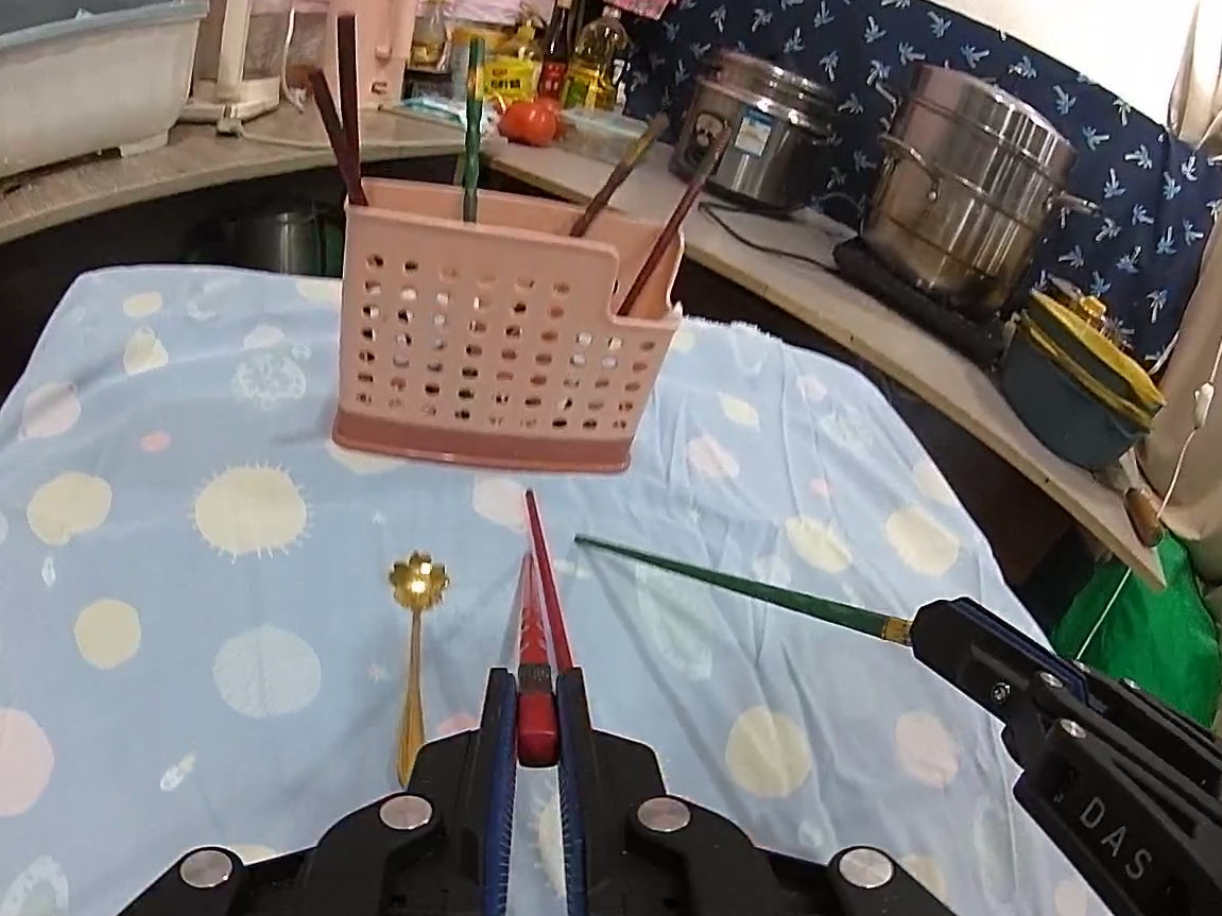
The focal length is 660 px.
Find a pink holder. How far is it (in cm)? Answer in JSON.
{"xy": [483, 346], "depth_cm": 33.9}
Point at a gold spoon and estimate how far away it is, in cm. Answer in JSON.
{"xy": [418, 581], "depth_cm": 30.7}
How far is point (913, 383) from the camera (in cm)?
63.8
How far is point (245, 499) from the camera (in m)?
0.33
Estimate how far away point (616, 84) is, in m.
1.12
